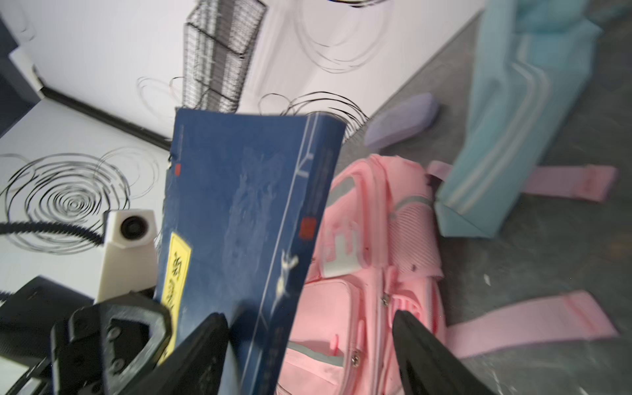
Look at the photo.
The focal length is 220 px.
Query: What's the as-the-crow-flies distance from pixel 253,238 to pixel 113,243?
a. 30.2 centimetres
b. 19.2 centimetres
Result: b
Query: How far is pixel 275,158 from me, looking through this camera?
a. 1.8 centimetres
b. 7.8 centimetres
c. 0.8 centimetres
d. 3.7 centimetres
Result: b
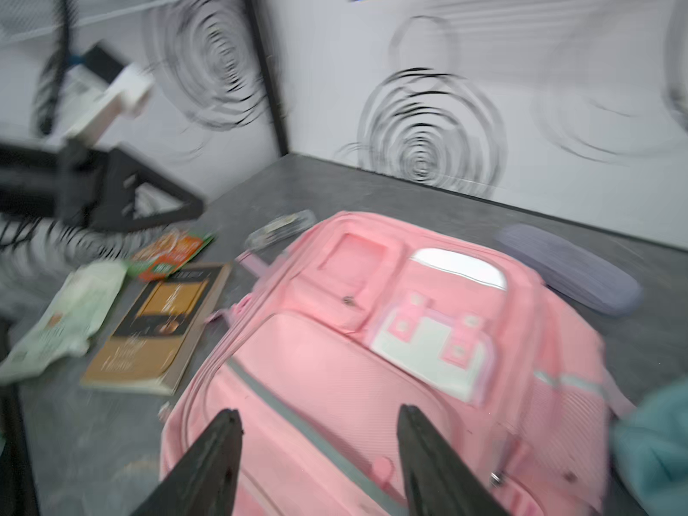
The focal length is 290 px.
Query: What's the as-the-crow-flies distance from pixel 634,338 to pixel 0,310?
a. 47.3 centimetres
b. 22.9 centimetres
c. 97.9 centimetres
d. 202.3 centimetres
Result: c
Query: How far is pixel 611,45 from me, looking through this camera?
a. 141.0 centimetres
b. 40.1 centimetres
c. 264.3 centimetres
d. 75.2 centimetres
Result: b
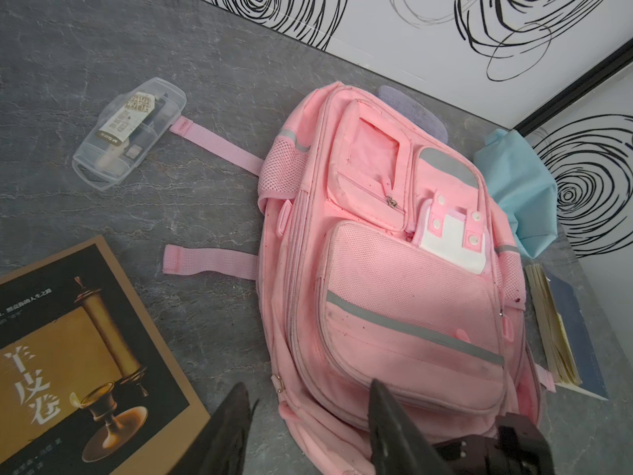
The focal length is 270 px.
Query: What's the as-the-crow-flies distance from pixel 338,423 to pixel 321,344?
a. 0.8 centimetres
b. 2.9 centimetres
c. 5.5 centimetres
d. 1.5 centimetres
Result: c
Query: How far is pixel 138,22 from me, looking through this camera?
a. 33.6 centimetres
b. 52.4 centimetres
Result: a
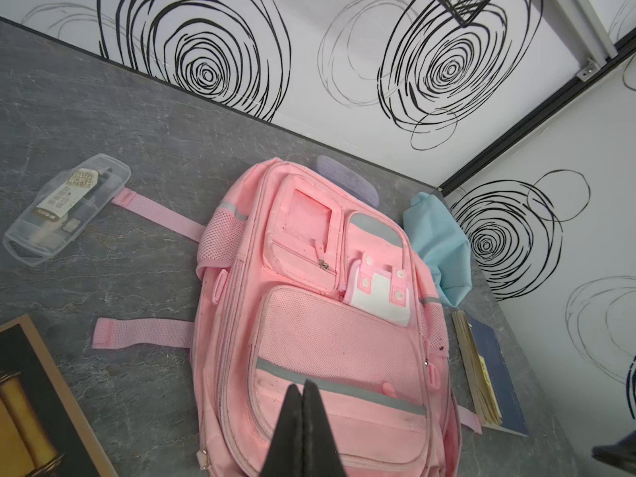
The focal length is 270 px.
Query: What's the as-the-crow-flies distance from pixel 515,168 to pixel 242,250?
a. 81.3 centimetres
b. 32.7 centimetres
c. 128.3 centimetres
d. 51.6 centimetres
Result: a
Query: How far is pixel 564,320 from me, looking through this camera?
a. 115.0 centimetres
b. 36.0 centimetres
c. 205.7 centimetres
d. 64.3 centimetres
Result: d
